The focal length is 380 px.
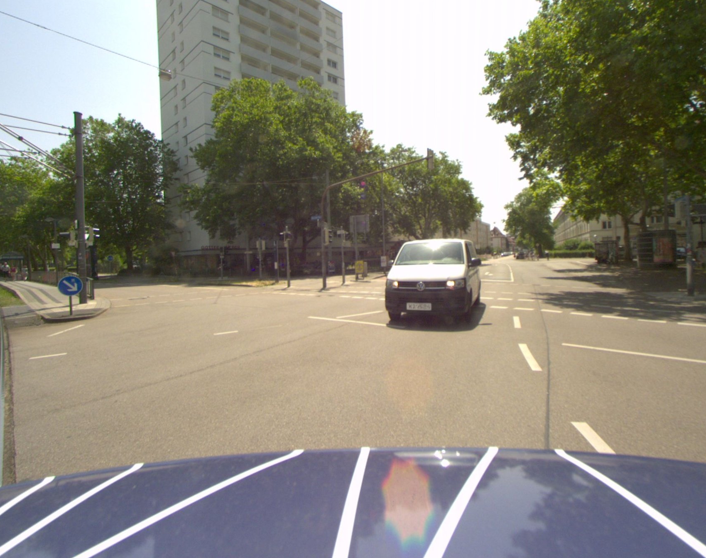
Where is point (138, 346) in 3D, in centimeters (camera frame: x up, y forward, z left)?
(-137, 803, 439)

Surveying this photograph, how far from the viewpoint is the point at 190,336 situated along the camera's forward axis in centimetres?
868

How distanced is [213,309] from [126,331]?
3.73m

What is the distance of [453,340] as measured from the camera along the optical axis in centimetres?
748

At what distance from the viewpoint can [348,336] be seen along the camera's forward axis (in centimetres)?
800

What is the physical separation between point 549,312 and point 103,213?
5188 centimetres

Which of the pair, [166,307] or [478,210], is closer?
[166,307]

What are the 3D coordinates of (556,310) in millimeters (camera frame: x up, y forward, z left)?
(-927, 10914, -5992)

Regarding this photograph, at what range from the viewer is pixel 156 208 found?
5466cm

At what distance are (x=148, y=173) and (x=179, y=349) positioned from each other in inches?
2043

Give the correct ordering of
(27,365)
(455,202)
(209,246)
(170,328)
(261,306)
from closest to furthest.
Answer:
(27,365), (170,328), (261,306), (209,246), (455,202)

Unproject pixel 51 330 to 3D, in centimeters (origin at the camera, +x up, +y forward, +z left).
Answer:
(-135, 1038, 794)

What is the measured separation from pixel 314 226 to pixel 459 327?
152 ft

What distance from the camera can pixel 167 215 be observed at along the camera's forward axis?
54.2 metres

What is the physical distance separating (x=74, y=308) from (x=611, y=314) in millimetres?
18703

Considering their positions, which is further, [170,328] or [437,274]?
[170,328]

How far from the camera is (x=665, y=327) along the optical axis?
8530 mm

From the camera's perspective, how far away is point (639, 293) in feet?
50.2

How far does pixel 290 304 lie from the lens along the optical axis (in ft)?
45.5

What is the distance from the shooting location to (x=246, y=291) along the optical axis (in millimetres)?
20820

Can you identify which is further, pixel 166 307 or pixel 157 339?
pixel 166 307

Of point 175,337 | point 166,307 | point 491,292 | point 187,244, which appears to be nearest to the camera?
point 175,337

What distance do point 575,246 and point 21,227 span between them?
83231 mm
